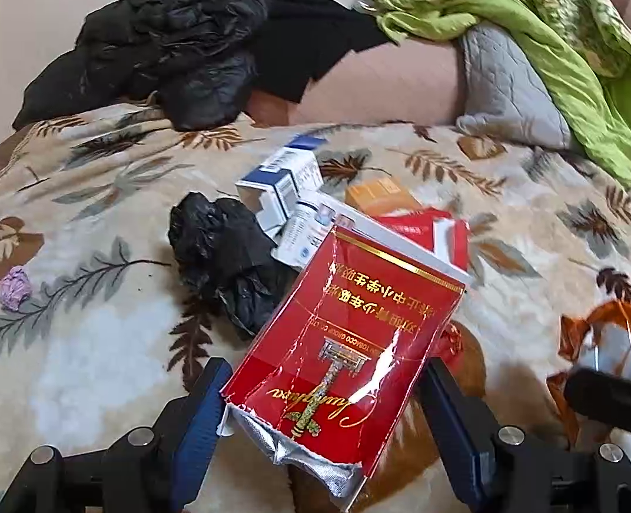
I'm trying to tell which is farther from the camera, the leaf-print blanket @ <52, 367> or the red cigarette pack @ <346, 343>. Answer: The leaf-print blanket.
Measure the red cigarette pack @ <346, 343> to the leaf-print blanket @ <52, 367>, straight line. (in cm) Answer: 19.1 cm.
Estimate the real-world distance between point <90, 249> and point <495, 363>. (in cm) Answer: 31.8 cm.
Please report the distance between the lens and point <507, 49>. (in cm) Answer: 61.7 cm.
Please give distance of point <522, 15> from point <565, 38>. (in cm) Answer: 14.0 cm.
